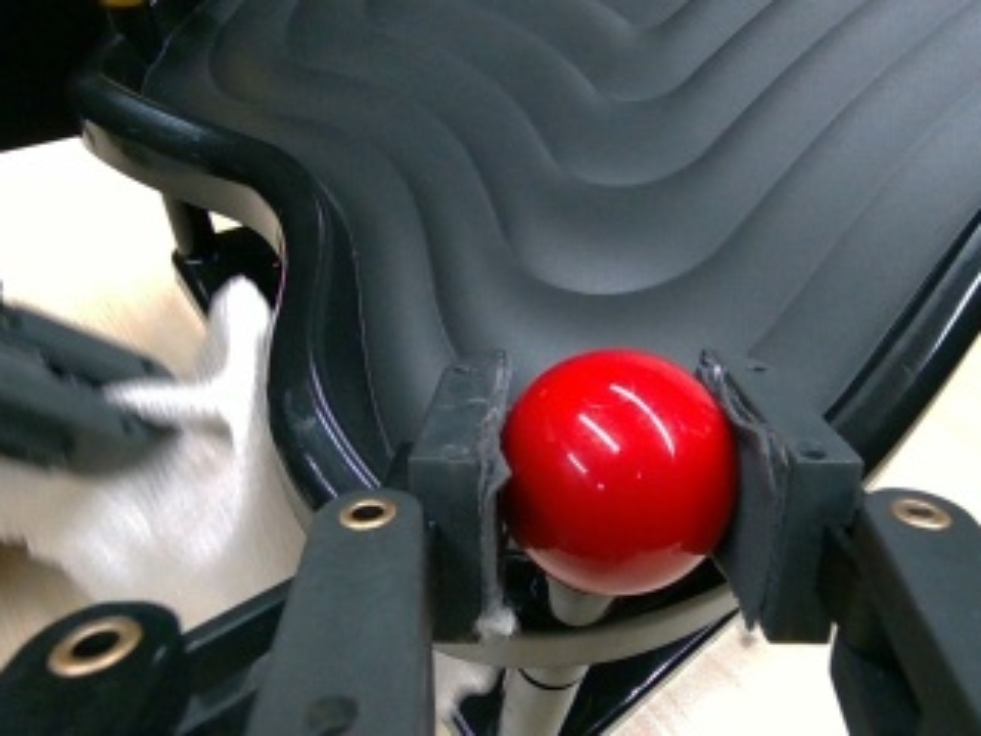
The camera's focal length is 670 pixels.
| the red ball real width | 1.1 inches. |
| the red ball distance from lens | 3.1 inches. |
